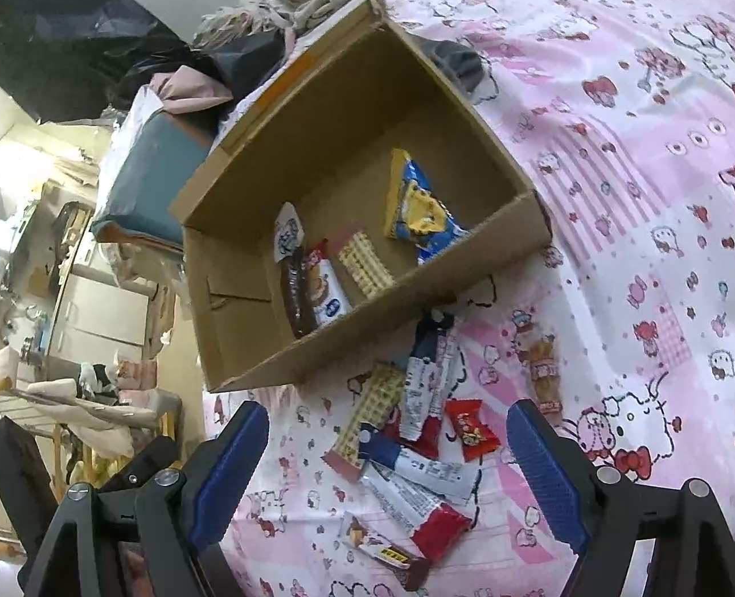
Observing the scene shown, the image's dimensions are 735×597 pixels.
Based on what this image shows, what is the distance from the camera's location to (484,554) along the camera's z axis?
0.559 ft

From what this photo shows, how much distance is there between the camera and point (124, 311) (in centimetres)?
232.4

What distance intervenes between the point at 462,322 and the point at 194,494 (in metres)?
0.212

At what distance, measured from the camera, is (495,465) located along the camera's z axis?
7.67 inches

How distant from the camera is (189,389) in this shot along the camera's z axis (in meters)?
1.622

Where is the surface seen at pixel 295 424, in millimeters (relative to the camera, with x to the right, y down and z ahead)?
(-72, 123, 324)

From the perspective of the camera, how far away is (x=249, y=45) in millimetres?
777

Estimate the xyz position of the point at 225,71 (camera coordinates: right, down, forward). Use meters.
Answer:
(-0.397, -0.624, 0.760)

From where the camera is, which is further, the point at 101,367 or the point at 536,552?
the point at 101,367

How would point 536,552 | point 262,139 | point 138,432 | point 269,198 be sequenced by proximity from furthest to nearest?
point 138,432 > point 269,198 > point 262,139 > point 536,552

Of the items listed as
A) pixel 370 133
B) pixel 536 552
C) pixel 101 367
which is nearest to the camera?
pixel 536 552

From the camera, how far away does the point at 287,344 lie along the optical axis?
1.170 feet

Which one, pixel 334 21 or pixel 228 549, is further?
pixel 334 21

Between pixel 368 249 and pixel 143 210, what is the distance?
1.813 ft

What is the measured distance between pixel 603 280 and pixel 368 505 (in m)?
0.236

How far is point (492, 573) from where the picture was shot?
0.524 ft

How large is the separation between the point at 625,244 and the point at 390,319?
0.165 m

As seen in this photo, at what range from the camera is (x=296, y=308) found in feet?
1.078

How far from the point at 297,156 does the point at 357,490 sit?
0.976ft

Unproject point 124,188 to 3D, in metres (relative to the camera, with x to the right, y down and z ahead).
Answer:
(-0.499, -0.227, 0.567)

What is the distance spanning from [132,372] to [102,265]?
96.8 cm

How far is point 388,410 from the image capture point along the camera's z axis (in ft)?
0.838

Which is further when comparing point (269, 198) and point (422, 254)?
point (269, 198)
